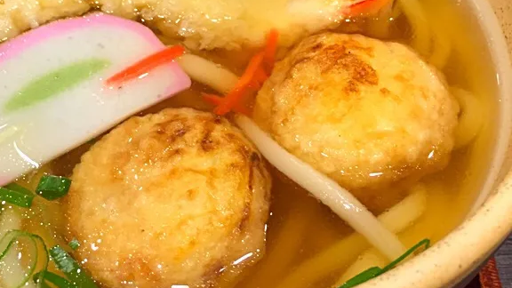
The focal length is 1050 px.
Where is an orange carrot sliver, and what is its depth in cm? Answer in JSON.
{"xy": [147, 65], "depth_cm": 27.3}
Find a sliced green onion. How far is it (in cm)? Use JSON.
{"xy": [380, 269], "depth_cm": 23.6}
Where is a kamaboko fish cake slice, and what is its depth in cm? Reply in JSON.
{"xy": [53, 93], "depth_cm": 26.5}
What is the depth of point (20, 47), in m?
0.274
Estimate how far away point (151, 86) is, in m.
0.271
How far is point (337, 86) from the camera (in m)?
0.248
